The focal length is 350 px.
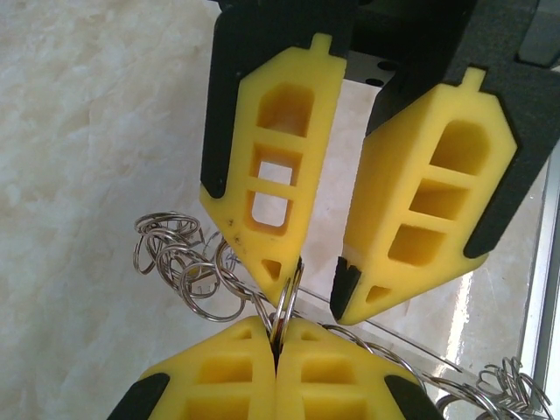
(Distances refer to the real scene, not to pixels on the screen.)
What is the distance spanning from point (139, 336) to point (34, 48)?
370mm

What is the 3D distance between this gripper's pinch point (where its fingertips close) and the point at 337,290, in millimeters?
21

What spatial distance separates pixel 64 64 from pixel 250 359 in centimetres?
45.4

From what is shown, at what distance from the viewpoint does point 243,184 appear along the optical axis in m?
0.077

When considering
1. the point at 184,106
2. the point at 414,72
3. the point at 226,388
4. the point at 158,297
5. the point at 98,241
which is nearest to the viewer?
the point at 226,388

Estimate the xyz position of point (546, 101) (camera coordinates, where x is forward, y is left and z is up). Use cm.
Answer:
(6.5, -5.2, 2.1)

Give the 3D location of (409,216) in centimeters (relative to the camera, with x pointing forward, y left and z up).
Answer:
(7.5, -3.0, -0.1)

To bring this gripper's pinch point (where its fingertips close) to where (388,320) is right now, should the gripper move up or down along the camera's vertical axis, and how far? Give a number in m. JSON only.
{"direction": "down", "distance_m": 0.051}

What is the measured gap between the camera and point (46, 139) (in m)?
0.369

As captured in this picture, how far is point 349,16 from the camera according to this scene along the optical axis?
2.57 inches

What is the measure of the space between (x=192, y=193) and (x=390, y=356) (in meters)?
0.221

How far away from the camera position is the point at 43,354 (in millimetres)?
301

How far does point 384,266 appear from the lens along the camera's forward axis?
8.0 centimetres

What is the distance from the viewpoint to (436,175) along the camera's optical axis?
0.072 metres

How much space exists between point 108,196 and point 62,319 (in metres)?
0.120

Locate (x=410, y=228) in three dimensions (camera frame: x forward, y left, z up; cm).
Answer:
(8.6, -3.4, -0.4)

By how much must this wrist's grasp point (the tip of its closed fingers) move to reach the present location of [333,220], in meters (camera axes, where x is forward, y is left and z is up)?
(0.209, -0.052, 0.027)

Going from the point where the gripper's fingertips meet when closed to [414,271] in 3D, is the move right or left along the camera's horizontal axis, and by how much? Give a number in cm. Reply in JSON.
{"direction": "right", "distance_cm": 3.2}

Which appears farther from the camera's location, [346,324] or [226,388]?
[346,324]

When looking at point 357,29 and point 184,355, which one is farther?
point 357,29

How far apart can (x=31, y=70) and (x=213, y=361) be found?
1.548ft

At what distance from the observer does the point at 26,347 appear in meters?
0.305

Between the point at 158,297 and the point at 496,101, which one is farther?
the point at 158,297

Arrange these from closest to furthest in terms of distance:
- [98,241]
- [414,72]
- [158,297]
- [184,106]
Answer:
1. [414,72]
2. [158,297]
3. [98,241]
4. [184,106]

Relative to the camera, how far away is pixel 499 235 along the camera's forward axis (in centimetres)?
7.5

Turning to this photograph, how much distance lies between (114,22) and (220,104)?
0.433 m

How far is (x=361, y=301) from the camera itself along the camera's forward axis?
0.277 ft
